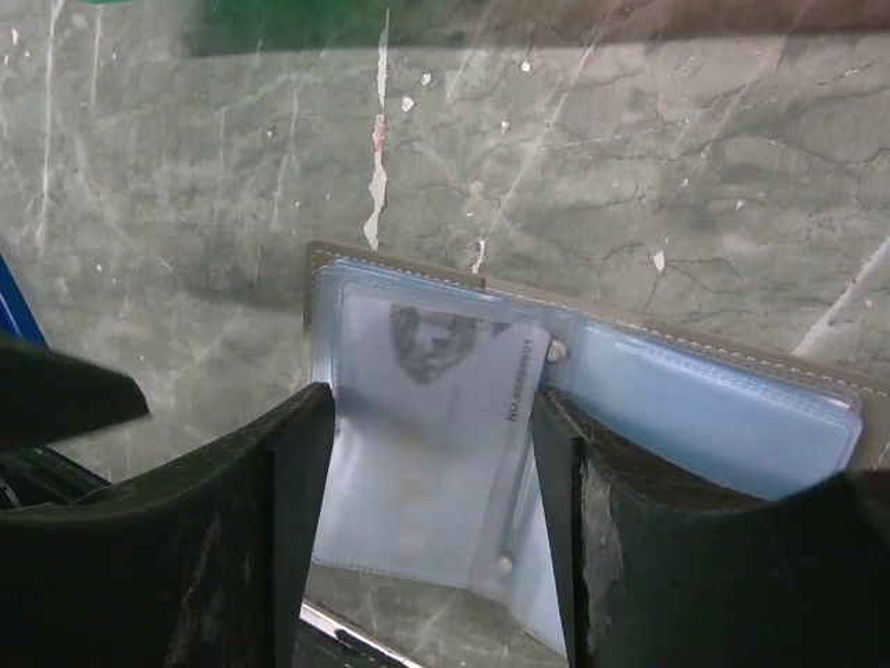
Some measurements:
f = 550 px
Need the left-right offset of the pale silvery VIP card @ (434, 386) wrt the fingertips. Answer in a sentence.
Measured left/right from the fingertips, the pale silvery VIP card sits 0.1 inches left.

